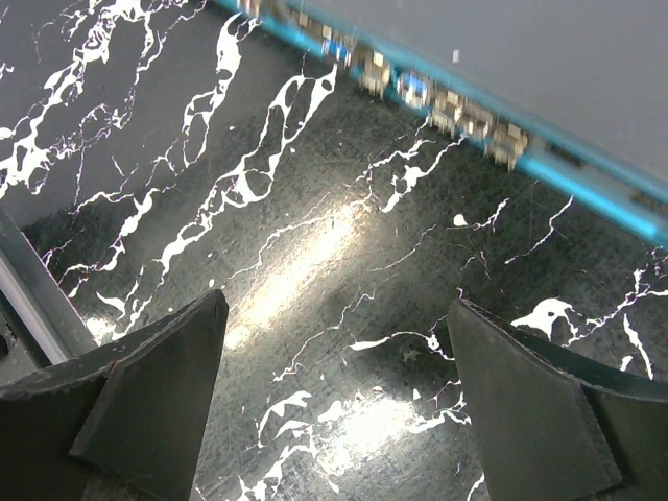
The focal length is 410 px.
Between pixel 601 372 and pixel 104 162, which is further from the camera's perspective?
pixel 104 162

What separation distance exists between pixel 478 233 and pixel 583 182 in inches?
1.82

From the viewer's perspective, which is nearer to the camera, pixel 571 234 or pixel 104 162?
pixel 571 234

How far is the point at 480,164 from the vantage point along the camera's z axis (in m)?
0.187

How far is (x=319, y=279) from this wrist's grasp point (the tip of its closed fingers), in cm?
5.7

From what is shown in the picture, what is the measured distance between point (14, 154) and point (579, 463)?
339 mm

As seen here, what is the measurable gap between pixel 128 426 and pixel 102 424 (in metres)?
0.010

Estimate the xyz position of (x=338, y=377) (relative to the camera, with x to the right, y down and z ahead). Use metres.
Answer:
(0.000, 0.060, 0.200)

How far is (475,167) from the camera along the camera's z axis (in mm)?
188

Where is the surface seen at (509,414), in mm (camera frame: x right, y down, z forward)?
(40, 38, 96)

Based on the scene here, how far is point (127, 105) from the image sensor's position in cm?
24.4

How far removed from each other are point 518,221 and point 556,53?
0.069 meters

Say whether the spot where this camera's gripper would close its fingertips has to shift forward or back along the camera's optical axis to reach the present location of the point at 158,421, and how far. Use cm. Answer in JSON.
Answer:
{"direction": "back", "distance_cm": 5.1}

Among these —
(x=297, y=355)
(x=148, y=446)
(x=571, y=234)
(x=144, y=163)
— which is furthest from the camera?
(x=144, y=163)

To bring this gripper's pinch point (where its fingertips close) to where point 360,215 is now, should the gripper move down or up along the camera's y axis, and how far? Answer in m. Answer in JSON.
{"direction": "up", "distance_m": 0.039}

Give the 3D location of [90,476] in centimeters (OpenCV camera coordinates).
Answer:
(-4.4, 3.9, 7.1)

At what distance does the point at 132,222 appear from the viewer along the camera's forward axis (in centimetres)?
23.8

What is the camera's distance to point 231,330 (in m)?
0.217

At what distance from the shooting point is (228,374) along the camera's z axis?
8.52 inches

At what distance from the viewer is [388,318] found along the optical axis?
19.5 cm

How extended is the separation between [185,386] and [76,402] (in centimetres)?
5.1

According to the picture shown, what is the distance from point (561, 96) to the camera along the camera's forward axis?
141 millimetres

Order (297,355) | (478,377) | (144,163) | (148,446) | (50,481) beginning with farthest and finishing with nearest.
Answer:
(144,163) > (297,355) > (478,377) > (148,446) > (50,481)

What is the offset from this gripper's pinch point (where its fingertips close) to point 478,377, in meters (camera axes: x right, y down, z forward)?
(0.042, 0.015, -0.034)

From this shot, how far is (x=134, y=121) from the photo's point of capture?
0.242 meters

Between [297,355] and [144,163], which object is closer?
[297,355]
